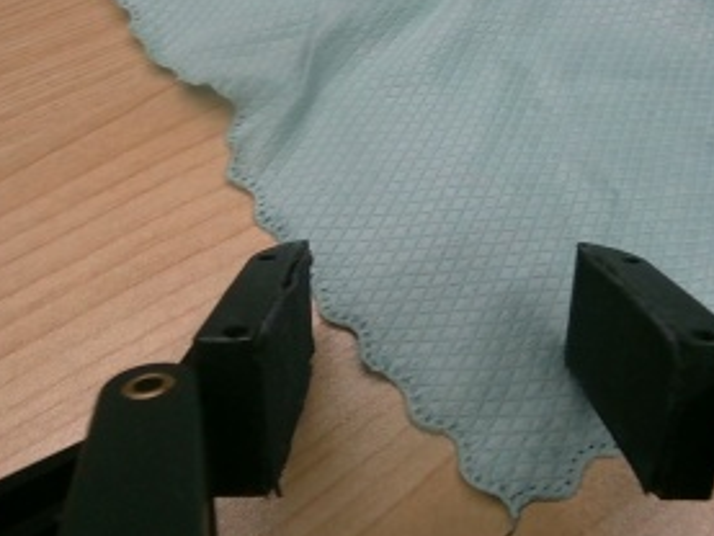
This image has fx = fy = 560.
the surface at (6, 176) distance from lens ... 14 centimeters.
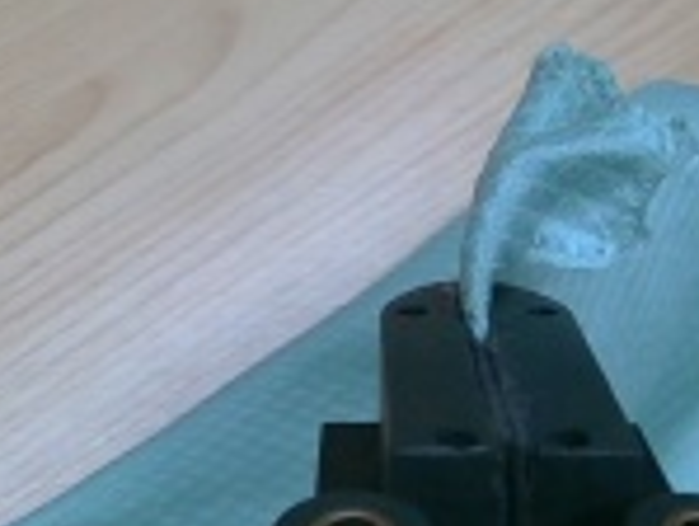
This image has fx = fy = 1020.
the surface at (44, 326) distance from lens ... 18 centimeters.
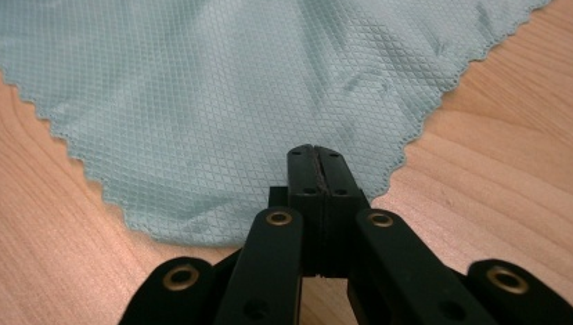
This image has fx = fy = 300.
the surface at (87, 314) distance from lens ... 10 centimeters.
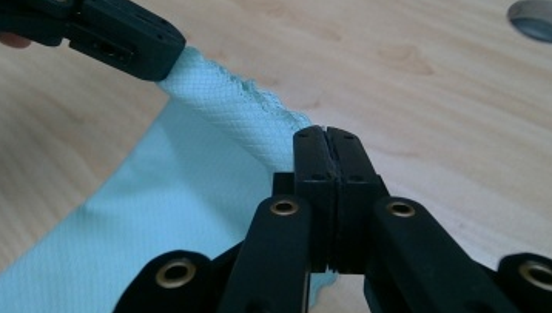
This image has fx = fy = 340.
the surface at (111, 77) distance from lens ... 24 centimeters.
